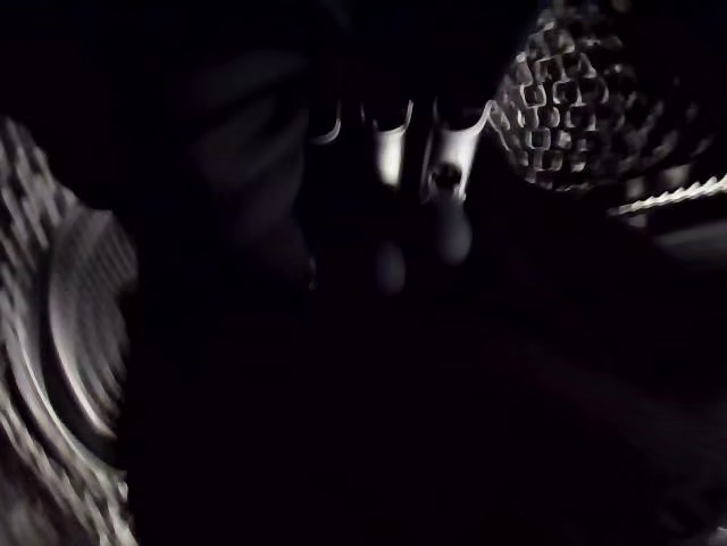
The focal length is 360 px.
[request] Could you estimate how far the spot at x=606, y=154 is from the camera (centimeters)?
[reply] 33.9 cm
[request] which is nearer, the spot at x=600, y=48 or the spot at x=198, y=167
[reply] the spot at x=198, y=167
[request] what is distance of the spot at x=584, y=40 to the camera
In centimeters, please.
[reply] 30.7 cm
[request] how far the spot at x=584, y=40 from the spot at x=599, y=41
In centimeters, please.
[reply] 1.2 cm
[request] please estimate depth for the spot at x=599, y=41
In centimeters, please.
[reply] 30.1 cm
